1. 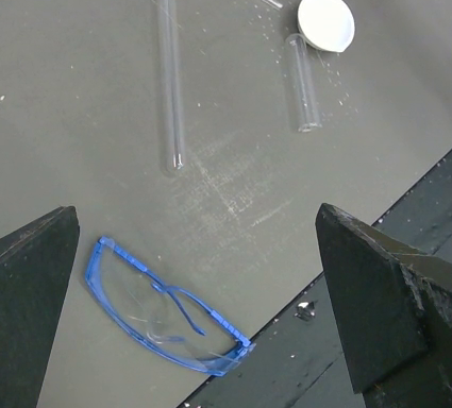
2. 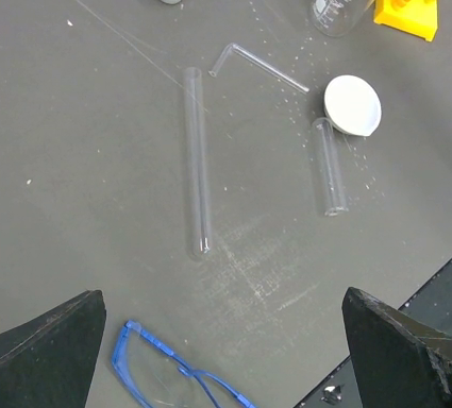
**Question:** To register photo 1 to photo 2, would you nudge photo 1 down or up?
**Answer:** Down.

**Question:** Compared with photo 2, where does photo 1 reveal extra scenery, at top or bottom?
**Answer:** Bottom.

